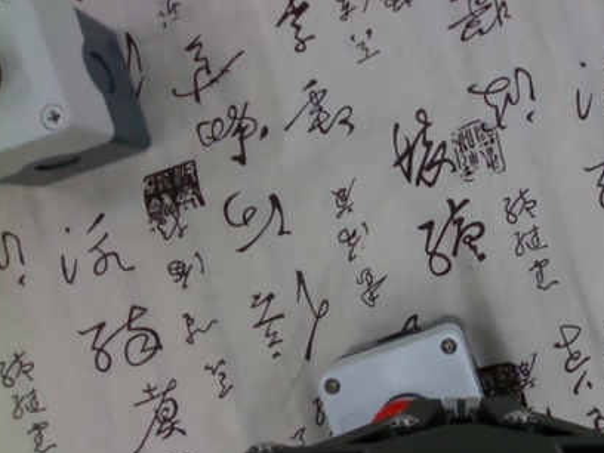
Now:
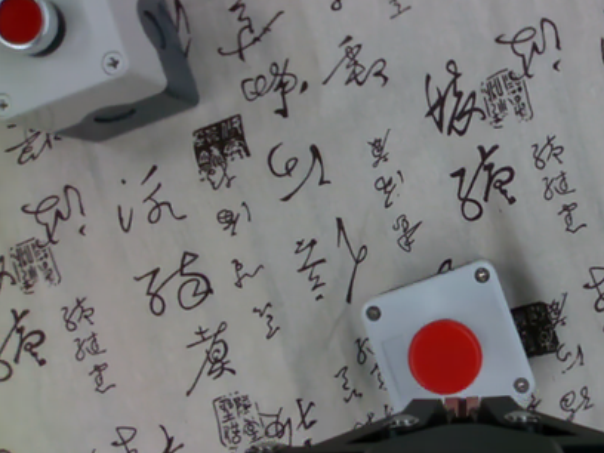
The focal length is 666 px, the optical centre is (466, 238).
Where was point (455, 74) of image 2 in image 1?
[425, 124]
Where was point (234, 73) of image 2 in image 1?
[189, 115]
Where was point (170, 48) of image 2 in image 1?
[120, 89]
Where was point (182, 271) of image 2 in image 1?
[130, 326]
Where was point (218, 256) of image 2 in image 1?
[168, 310]
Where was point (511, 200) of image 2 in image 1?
[481, 257]
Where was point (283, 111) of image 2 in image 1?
[241, 158]
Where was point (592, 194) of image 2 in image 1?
[565, 250]
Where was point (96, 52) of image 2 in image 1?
[36, 105]
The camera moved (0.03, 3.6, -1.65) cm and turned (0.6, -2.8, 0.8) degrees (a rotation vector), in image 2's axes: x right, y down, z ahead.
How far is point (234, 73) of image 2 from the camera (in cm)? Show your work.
Same point in image 1: (189, 115)
Lens distortion: small
Corrected for the turn = (189, 115) rotated by (-0.6, 2.8, -0.8) degrees = (225, 128)
Disparity in y = 128 − 73 = 55 px
Pixels from centre = 128 − 238 = -110 px
Depth = (focal length × move down − pixels from centre × move ahead) ÷ disparity = (666 × 3.6 − (-110) × (-1.65)) ÷ 55 = (2397.6 − 181.5) ÷ 55 = 2216.1 ÷ 55 = 40.3 cm
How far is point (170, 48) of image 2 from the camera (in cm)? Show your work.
Same point in image 1: (120, 89)
Lens distortion: small
Corrected for the turn = (120, 89) rotated by (-0.6, 2.8, -0.8) degrees = (159, 104)
Disparity in y = 104 − 48 = 56 px
Pixels from centre = 104 − 238 = -134 px
Depth = (focal length × move down − pixels from centre × move ahead) ÷ disparity = (666 × 3.6 − (-134) × (-1.65)) ÷ 56 = (2397.6 − 221.1) ÷ 56 = 2176.5 ÷ 56 = 38.9 cm
